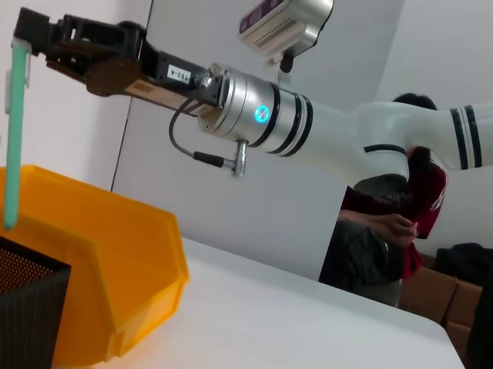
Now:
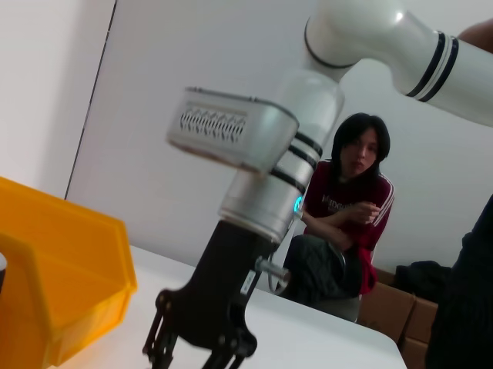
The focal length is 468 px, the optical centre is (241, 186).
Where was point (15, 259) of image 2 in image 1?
[79, 254]
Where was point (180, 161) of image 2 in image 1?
[221, 151]
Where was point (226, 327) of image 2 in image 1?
moved
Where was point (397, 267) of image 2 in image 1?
[437, 249]
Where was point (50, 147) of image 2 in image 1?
[96, 141]
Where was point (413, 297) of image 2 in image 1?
[455, 280]
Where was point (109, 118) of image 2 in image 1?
[151, 110]
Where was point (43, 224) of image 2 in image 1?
[98, 219]
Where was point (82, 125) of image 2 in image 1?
[125, 118]
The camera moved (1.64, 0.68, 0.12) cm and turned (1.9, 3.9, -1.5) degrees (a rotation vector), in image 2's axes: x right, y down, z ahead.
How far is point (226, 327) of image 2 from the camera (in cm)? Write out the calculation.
In image 1: it moved, so can't triangulate
Estimated depth ≈ 35.8 cm
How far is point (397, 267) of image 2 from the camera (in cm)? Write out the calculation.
In image 1: (437, 249)
Lens distortion: small
With the camera's turn undone = (437, 249) rotated by (-1.9, -3.9, 1.5) degrees = (400, 268)
Shift in x = 400 - 397 = 3 px, too small to triangulate
Estimated depth ≈ 271.6 cm
